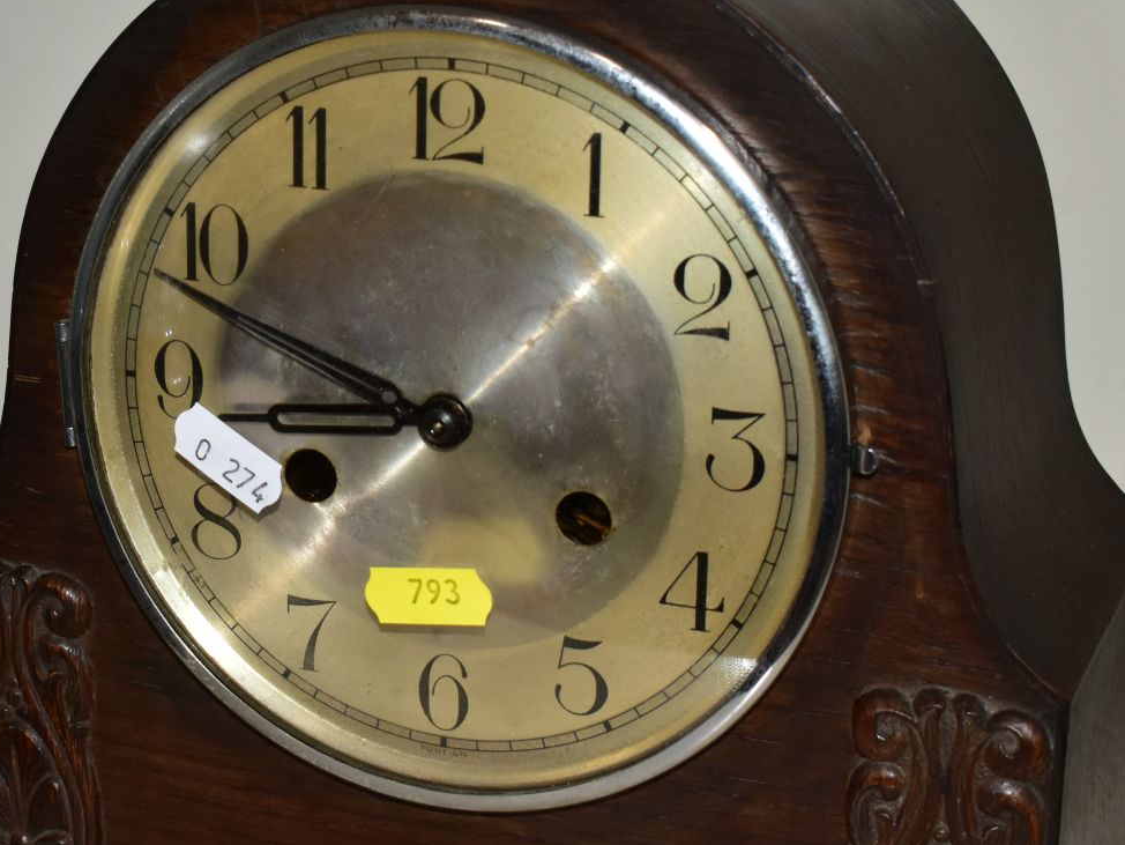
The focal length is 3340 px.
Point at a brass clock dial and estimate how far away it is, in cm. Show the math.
Pixel: (461, 409)
Endpoints: (223, 66), (698, 746)
Span in pixels = sqrt((698 - 223)^2 + (746 - 66)^2) = 829 px
Real span ≈ 17.4 cm
Distance = focal length * real span / span in pixels = 3340 * 17.4 / 829 = 70.1 cm
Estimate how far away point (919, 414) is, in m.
0.667
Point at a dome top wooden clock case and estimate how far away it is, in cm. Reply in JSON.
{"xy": [558, 480], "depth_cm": 69.8}
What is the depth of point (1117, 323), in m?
0.883
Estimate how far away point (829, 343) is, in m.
0.668
